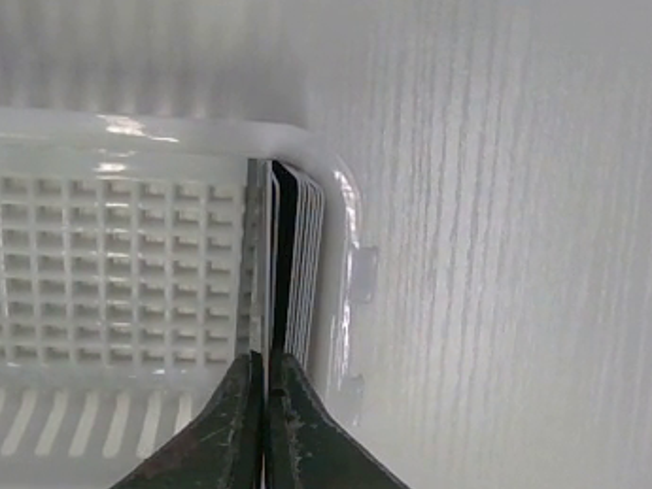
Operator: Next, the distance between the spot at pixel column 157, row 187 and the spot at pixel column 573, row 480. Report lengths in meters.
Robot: The distance is about 0.169 m.
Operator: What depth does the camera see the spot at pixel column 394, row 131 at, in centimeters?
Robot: Roughly 21.0 cm.
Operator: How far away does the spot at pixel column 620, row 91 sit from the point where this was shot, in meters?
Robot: It's 0.212 m away.
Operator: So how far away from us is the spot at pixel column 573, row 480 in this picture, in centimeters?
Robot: The spot at pixel column 573, row 480 sits about 25.3 cm away.
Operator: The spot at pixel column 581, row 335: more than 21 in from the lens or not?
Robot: no
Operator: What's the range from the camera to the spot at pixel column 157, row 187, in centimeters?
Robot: It's 20.3 cm away.
